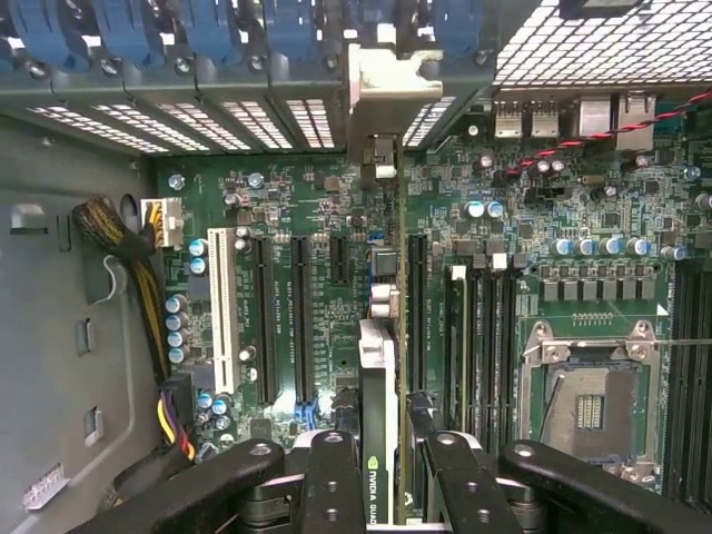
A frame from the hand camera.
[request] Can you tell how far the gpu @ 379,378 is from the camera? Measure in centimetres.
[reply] approx. 13.6 cm
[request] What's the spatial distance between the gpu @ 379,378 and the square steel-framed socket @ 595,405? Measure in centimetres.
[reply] approx. 17.0 cm
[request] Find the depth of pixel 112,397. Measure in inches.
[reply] approx. 7.9 in
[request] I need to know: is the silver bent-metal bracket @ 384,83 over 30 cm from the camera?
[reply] no
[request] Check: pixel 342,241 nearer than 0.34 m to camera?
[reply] yes
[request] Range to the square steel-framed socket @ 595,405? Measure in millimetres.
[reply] approx. 241 mm
